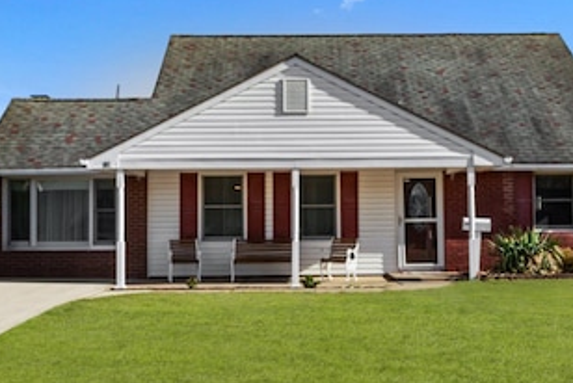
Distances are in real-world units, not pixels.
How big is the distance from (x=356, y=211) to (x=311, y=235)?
121 centimetres

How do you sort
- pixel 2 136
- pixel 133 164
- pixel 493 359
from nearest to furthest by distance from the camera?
pixel 493 359 → pixel 133 164 → pixel 2 136

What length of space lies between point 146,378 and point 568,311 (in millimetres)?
7187

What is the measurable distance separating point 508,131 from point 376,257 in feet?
15.5

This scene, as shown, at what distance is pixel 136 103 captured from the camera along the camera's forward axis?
23.0 meters

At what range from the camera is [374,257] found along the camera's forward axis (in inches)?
771

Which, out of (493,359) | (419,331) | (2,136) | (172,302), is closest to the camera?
(493,359)

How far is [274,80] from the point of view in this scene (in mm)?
17753

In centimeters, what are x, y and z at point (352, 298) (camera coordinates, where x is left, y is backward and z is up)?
(-118, -1474, -190)

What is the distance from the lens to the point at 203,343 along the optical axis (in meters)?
10.1

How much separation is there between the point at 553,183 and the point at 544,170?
0.87 m

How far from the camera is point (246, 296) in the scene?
15377 mm

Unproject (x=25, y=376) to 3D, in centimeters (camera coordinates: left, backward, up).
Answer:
(264, -849, -187)

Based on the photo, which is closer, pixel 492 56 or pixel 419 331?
pixel 419 331

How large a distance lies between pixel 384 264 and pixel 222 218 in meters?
4.01

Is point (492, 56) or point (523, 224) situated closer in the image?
point (523, 224)

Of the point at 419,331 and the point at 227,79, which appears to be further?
the point at 227,79

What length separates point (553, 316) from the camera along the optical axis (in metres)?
11.9

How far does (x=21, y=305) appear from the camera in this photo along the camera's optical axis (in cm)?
1440

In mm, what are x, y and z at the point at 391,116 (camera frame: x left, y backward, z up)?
(-2255, -17539, 1616)

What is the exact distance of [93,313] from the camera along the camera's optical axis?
518 inches

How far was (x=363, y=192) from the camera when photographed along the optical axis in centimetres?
1956

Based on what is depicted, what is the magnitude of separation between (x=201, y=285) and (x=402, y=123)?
18.2 ft
